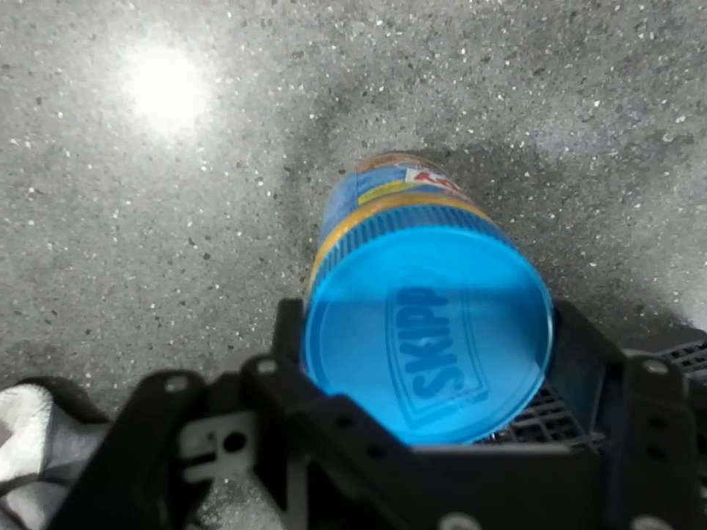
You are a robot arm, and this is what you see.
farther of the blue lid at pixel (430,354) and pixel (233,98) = Pixel (233,98)
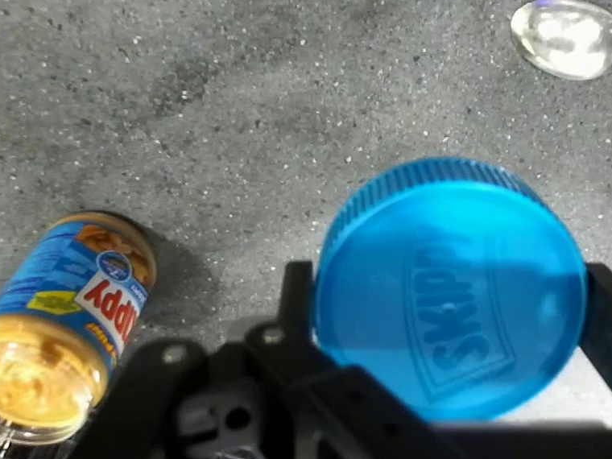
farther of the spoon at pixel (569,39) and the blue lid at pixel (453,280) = The spoon
